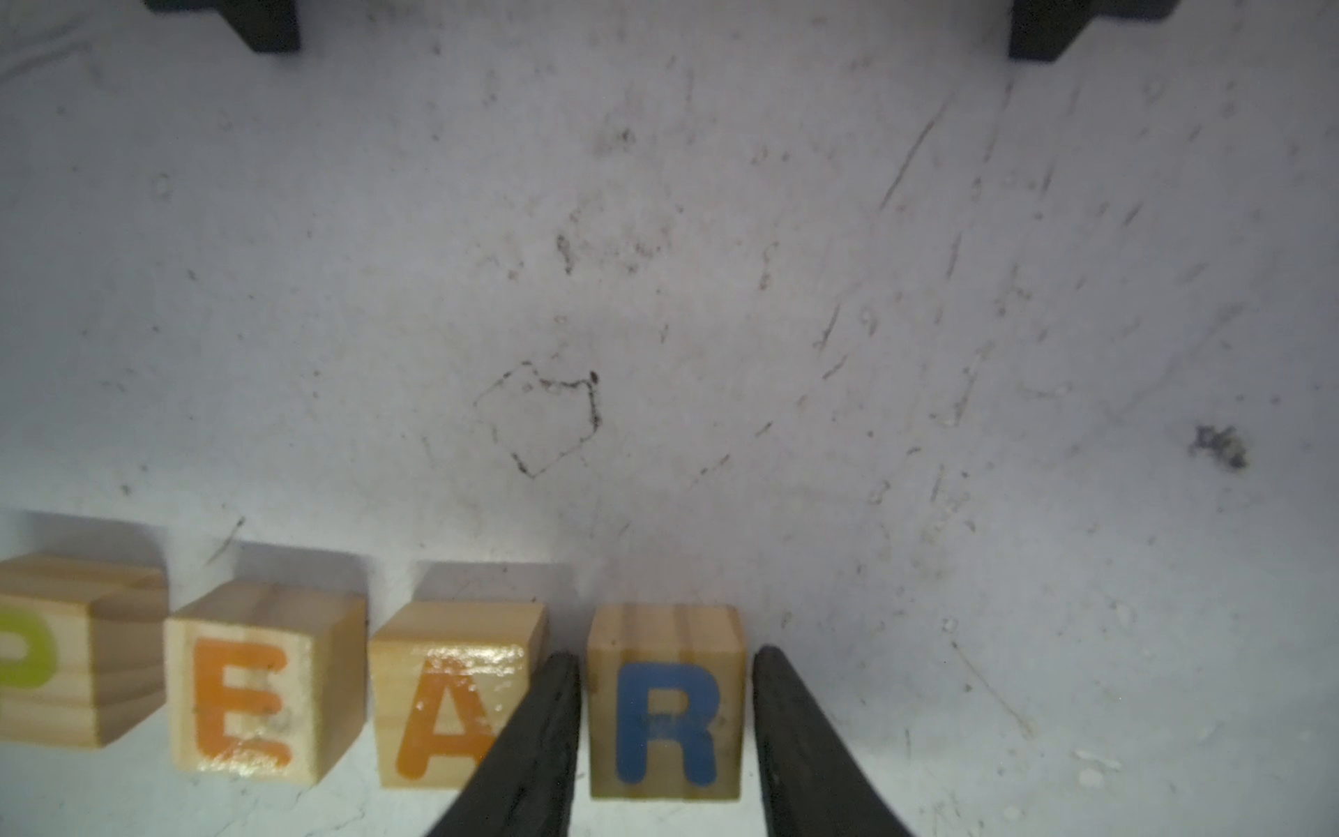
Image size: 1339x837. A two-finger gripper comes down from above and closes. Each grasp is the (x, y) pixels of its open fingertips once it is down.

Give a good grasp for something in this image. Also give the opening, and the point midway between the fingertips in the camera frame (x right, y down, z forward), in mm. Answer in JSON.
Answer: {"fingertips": [[458, 564], [485, 776]], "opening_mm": 46, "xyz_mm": [-40, 52, 99]}

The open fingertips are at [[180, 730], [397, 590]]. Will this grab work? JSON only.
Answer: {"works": false, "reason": "blocked"}

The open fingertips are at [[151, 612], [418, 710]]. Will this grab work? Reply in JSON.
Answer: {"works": false, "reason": "blocked"}

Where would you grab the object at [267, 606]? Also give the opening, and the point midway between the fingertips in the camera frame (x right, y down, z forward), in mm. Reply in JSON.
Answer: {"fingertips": [[264, 519], [305, 793]], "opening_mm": 59, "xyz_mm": [-80, 50, 100]}

